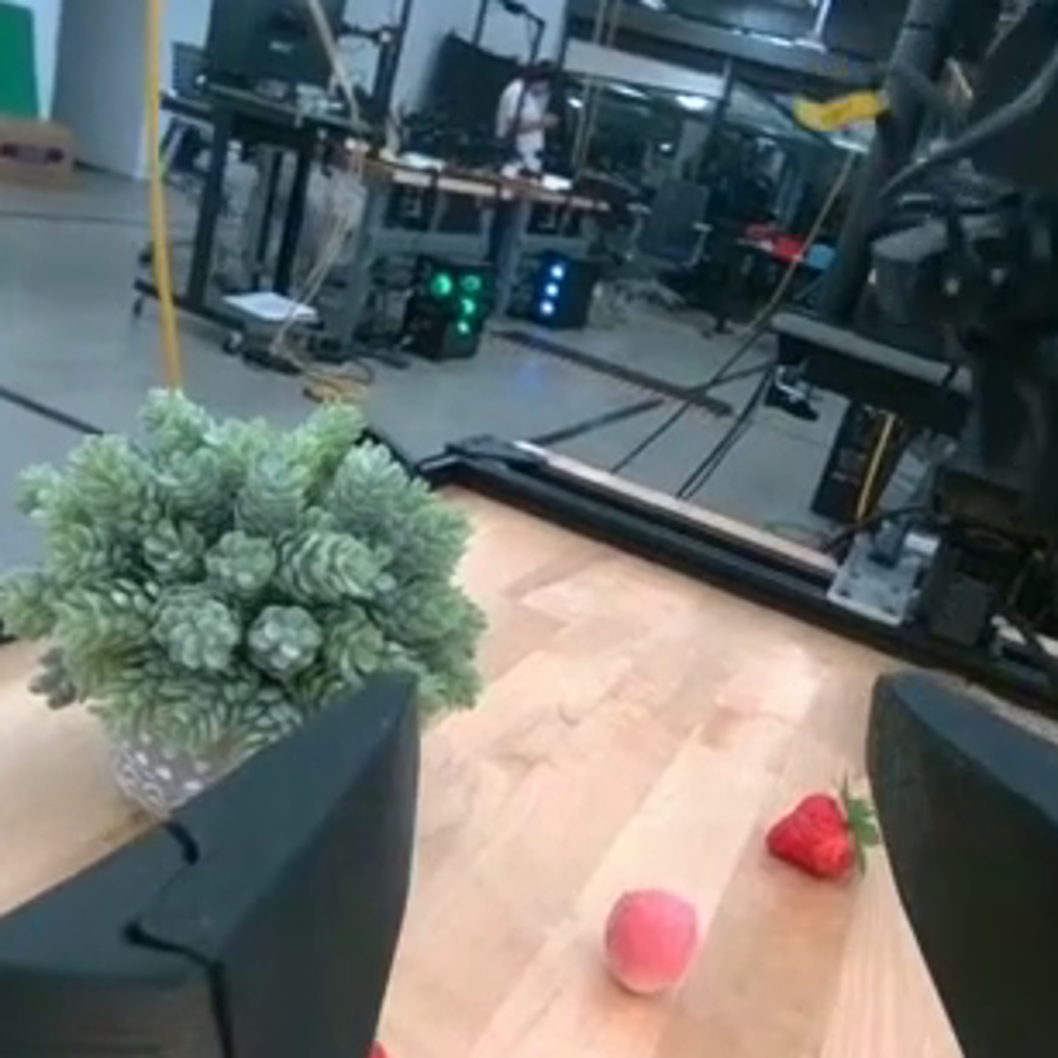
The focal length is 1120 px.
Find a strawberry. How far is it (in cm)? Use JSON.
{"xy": [825, 835], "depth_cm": 45.3}
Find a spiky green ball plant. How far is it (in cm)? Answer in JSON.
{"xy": [242, 580], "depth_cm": 31.5}
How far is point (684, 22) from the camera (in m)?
4.380
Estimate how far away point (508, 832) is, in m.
0.426
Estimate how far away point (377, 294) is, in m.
4.053
